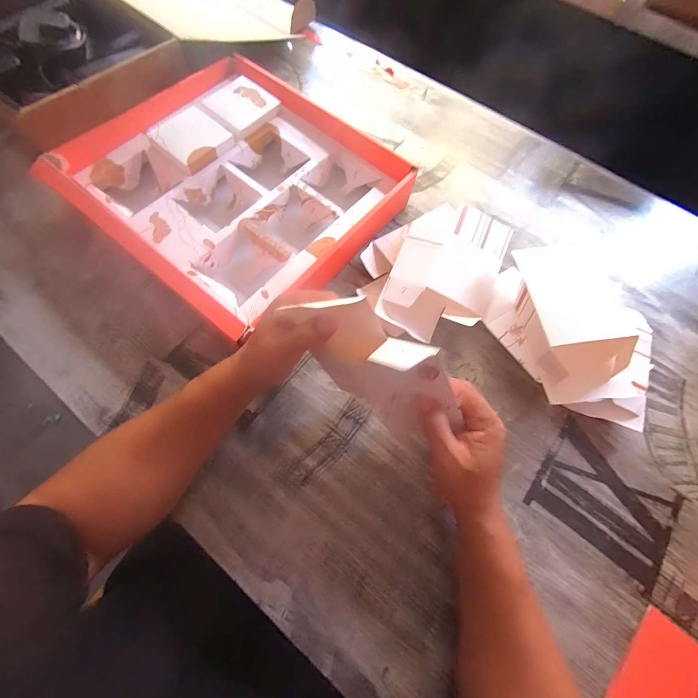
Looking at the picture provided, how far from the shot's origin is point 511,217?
528mm

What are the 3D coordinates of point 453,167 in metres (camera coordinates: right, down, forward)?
(0.174, -0.309, 0.557)

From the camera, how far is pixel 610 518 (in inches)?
15.31

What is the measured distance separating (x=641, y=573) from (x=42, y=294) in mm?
765

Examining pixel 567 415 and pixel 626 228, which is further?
pixel 626 228

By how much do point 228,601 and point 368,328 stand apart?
13.48 inches

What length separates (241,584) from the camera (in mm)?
342

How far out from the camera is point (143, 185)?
1.616 feet

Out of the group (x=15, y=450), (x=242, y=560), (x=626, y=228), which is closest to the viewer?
(x=242, y=560)

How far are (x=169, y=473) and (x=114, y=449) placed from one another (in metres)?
0.051

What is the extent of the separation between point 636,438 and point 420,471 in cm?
26.6

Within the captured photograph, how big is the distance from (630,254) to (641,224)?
74 millimetres

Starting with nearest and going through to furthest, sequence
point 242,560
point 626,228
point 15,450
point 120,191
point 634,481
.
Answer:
1. point 242,560
2. point 634,481
3. point 120,191
4. point 626,228
5. point 15,450

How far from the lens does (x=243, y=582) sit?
0.343 metres

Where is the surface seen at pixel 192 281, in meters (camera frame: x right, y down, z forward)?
(-0.184, -0.081, 0.388)

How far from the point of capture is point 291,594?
34.3 centimetres

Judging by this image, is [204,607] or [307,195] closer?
[204,607]

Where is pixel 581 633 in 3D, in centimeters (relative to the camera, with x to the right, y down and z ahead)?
(22.4, 27.3, 35.3)

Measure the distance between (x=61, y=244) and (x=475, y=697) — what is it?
683 mm

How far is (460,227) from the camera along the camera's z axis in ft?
1.439

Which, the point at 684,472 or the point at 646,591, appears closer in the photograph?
the point at 646,591

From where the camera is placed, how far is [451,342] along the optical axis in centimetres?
44.4

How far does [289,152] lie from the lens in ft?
1.638
